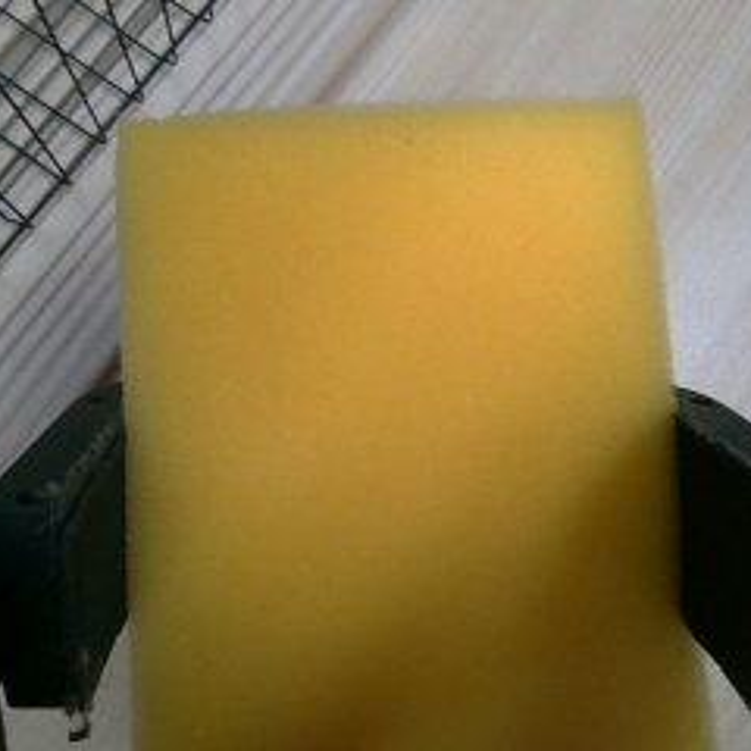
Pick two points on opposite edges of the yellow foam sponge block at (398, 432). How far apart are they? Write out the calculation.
True size: about 6.5 cm
Edge pixels: (128, 442), (669, 424)
Size in the image = sqrt((669 - 128)^2 + (442 - 424)^2) = 541 px
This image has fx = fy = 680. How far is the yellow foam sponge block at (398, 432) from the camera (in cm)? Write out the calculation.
Distance = focal length * true size / size in the image = 680 * 6.5 / 541 = 8.2 cm
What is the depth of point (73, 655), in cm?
6.6
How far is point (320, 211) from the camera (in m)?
0.080
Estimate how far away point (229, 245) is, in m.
0.080
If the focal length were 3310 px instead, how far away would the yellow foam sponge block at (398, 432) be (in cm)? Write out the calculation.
Distance = focal length * true size / size in the image = 3310 * 6.5 / 541 = 39.8 cm
